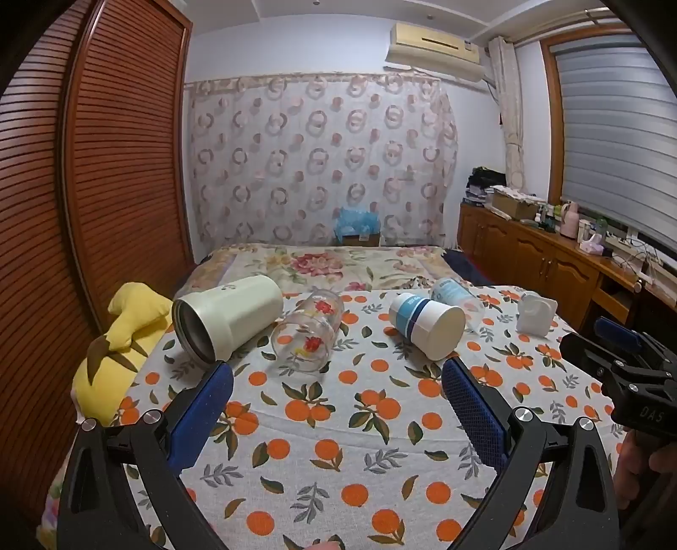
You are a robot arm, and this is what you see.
Along the camera's viewing axis, the white square cup seen at [535, 313] is 1.0 feet out.
The distance of the yellow plush toy seen at [123, 351] from the floral bedspread seen at [322, 262] is about 3.4 feet.
Seen from the camera, the yellow plush toy seen at [123, 351] lies at a depth of 1.3 feet.
Seen from the camera, the cream tumbler seen at [229, 317] lies at a depth of 0.9 feet.
The segment joining the orange-print cloth seen at [339, 423] and the cream tumbler seen at [229, 317] has a length of 0.5 feet.
